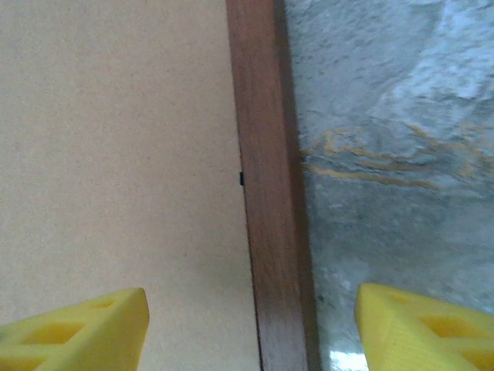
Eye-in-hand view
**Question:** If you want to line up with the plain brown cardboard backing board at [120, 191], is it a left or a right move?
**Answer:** Left

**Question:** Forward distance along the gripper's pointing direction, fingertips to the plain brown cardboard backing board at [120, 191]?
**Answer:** 5.2 centimetres

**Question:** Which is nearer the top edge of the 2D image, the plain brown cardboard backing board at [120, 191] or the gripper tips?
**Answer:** The plain brown cardboard backing board at [120, 191]

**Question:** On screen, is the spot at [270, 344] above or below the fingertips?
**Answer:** Below

